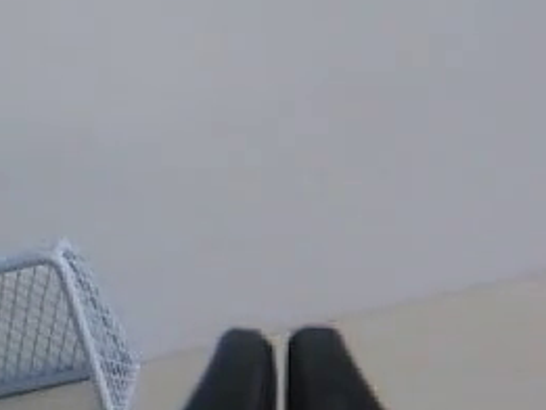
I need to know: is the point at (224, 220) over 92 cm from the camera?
No
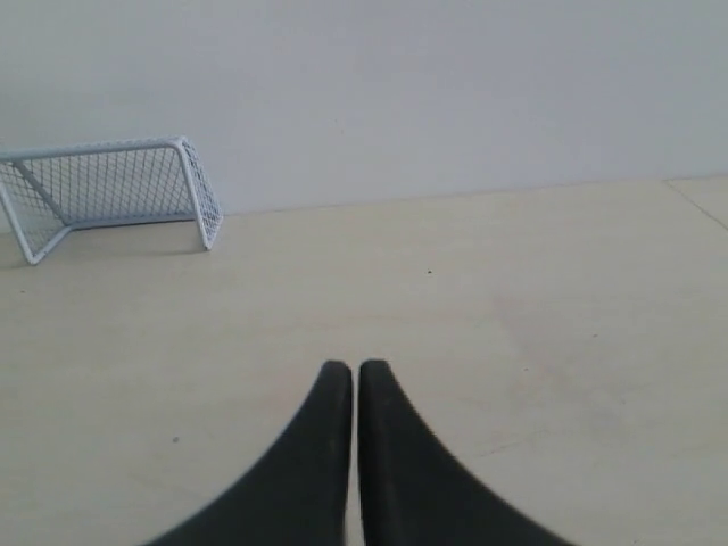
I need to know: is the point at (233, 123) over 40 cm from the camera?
Yes
